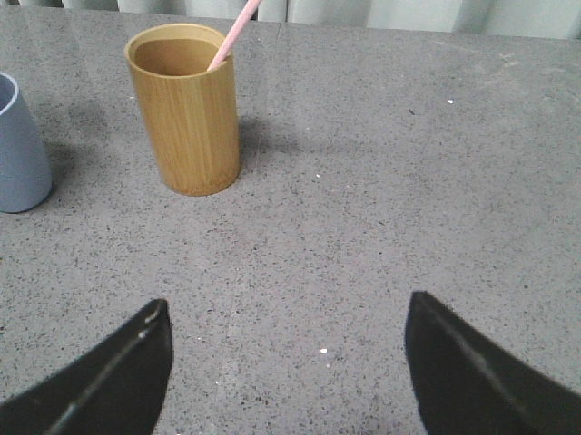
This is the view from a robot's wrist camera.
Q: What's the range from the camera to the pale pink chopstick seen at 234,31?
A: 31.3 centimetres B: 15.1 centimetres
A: A
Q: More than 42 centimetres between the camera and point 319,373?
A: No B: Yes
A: A
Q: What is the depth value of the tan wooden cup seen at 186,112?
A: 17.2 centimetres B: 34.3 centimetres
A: B
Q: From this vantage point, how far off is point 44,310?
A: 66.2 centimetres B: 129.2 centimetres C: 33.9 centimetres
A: C
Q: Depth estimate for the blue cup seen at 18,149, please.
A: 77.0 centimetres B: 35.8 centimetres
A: B
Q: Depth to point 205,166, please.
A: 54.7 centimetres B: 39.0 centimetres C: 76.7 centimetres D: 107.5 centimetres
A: B
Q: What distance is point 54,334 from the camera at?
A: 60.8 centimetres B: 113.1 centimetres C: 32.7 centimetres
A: C
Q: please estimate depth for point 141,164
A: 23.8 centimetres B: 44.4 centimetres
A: B
